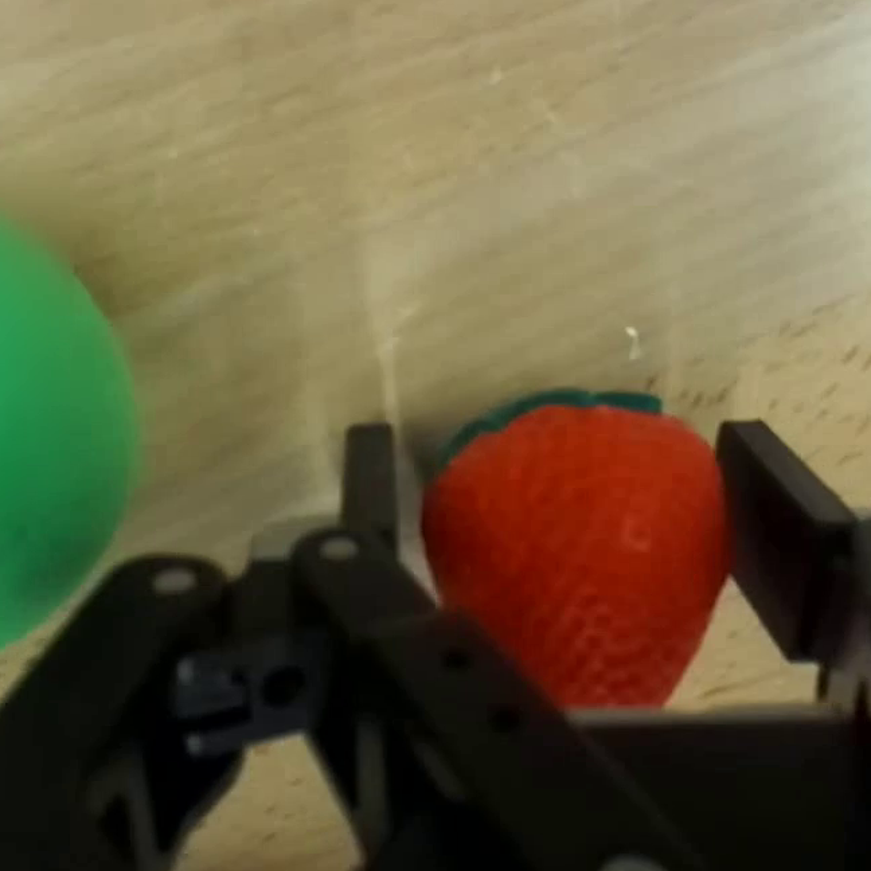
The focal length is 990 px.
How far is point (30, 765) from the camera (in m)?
0.086
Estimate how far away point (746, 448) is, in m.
0.149
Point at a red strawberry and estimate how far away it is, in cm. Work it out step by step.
Pixel: (582, 563)
Edges: (425, 550), (727, 550)
Span in pixels = 727 - 425 = 302 px
Real span ~ 4.4 cm
Distance = focal length * real span / span in pixels = 990 * 4.4 / 302 = 14.4 cm
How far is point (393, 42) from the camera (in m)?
0.149
